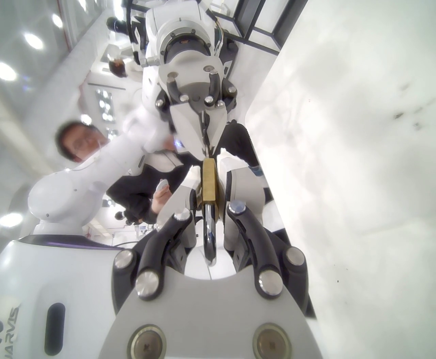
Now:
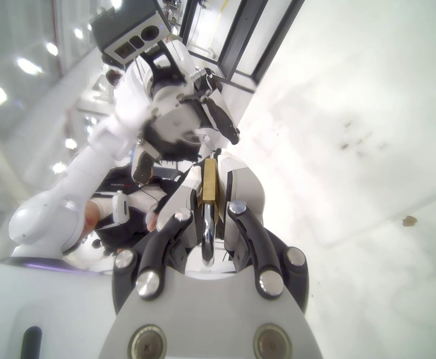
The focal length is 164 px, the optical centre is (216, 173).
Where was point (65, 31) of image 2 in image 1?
[68, 0]
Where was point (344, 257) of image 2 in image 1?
[381, 246]
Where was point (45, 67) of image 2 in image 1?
[53, 41]
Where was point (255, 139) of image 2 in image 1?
[280, 108]
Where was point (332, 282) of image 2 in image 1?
[363, 270]
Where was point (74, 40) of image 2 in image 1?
[78, 9]
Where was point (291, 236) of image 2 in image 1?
[318, 220]
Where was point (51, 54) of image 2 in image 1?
[57, 26]
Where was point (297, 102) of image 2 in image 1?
[337, 61]
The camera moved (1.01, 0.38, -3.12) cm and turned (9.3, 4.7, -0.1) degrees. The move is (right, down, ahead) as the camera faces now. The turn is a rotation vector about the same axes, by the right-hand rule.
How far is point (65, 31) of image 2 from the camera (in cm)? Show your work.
Same point in image 1: (68, 0)
Lens distortion: too large to triangulate
Estimated depth ~ 319.5 cm
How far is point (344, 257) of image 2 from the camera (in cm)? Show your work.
Same point in image 1: (381, 246)
Lens distortion: too large to triangulate
Estimated depth ~ 21.8 cm
